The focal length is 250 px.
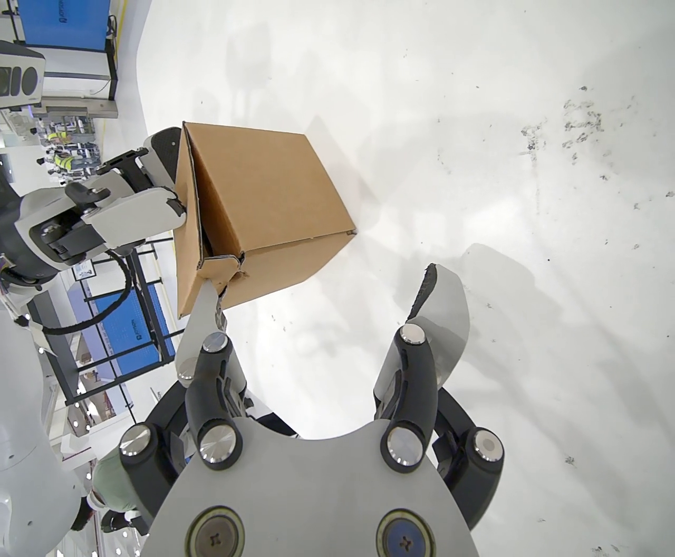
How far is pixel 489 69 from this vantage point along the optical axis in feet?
0.30

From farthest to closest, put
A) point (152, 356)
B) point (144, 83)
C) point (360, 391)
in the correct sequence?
point (152, 356) → point (144, 83) → point (360, 391)

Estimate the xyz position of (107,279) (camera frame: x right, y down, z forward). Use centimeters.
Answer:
(-285.4, 11.8, 327.7)

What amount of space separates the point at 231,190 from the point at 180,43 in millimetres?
300

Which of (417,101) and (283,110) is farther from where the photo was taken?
(283,110)

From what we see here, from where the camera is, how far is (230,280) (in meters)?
0.13

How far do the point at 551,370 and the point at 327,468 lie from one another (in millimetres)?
108

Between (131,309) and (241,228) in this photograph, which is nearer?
(241,228)

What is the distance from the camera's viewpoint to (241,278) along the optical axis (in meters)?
0.14

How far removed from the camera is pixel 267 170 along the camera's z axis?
0.451ft

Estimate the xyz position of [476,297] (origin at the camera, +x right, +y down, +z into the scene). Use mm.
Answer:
(73, 13, 118)

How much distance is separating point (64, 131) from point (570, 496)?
18.211 feet

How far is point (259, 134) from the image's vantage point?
5.73 inches

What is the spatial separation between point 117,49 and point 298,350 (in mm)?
4578

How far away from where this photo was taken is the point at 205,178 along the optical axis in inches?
4.92

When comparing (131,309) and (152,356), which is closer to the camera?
(152,356)

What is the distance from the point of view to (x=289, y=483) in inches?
2.04

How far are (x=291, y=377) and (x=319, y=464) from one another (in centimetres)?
25.1

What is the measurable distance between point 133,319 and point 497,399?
4.12m

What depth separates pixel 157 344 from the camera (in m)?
1.32

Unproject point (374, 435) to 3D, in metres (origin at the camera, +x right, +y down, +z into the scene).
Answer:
(0.012, 0.040, 0.060)

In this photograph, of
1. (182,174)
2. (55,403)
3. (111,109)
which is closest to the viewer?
(182,174)

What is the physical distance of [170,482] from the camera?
61 mm
